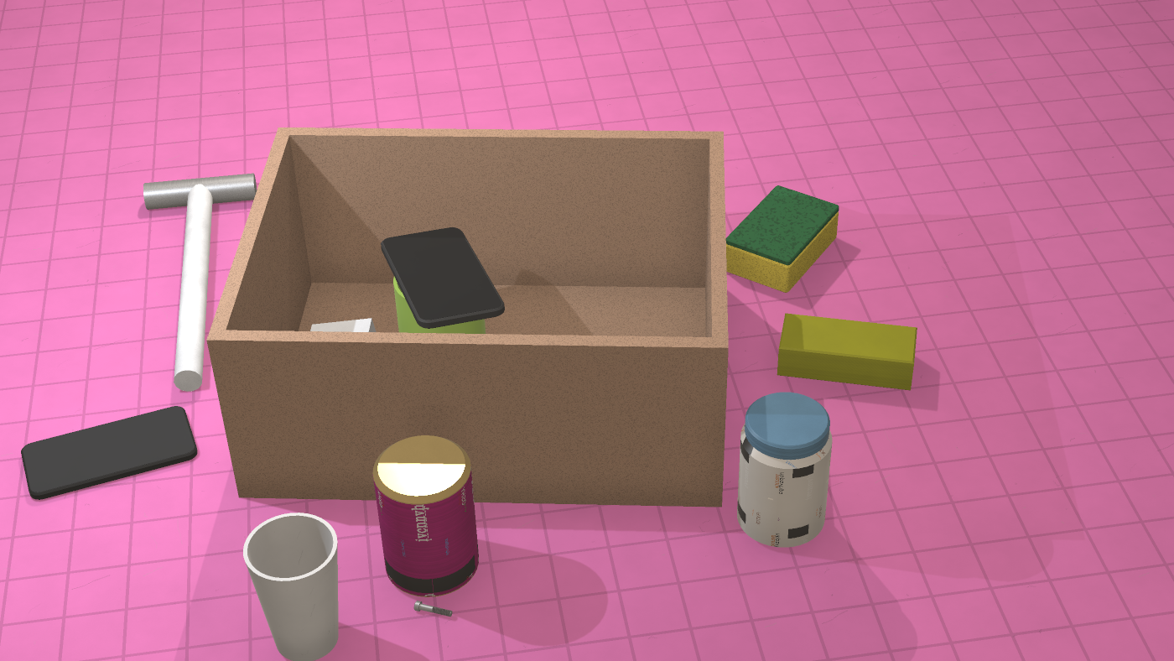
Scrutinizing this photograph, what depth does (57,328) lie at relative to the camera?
1.633 metres

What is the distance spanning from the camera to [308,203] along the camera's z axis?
1.615m

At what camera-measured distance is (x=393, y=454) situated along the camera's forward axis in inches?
52.40

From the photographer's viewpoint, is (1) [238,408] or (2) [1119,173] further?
(2) [1119,173]

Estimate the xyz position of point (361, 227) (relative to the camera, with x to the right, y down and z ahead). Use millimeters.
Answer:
(-209, -96, 1630)

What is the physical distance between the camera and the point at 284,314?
5.118 ft

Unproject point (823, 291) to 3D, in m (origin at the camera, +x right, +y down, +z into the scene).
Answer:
(0.223, -0.037, 1.652)

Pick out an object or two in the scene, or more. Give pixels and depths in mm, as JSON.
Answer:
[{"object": "bolt", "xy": [431, 609], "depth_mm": 1348}, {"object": "block", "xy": [847, 351], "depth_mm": 1532}]

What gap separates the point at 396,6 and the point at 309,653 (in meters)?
1.005

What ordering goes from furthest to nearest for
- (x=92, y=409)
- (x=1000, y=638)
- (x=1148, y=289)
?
(x=1148, y=289)
(x=92, y=409)
(x=1000, y=638)

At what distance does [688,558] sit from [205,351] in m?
0.504

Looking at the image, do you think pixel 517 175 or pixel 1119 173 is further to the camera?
pixel 1119 173

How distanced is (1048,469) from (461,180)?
0.573 meters

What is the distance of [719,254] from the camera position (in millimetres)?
1418

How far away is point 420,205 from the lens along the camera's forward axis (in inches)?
63.39

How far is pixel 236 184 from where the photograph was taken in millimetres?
1768

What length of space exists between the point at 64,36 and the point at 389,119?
443 mm

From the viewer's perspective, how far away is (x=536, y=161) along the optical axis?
157.3 cm
